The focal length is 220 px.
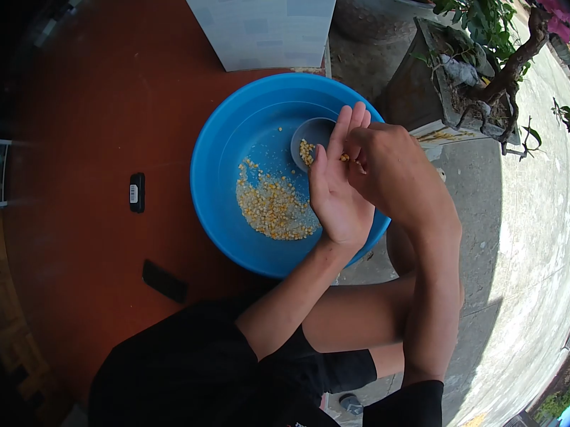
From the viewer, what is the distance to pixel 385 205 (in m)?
0.196

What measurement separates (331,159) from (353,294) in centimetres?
20.2

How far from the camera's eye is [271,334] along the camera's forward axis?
0.293 m

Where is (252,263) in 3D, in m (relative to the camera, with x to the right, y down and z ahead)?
(-0.058, 0.088, 0.375)

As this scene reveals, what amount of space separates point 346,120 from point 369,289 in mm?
248

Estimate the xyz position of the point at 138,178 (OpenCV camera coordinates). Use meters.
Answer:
(-0.412, -0.099, 0.507)

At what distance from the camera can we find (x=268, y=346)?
301mm

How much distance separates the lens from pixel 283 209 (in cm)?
49.8

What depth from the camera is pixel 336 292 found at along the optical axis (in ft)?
1.040

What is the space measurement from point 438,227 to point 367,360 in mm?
417

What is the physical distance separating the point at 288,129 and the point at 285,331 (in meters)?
0.425

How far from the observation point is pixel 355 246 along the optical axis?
0.850ft

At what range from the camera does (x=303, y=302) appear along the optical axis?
287 millimetres

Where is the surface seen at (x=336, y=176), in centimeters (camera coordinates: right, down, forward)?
(6.2, -4.6, 26.2)

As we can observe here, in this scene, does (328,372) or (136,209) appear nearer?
(328,372)

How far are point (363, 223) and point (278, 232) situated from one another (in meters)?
0.262

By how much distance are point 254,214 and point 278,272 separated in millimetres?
170

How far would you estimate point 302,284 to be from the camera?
0.277m

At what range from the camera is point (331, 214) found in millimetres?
236
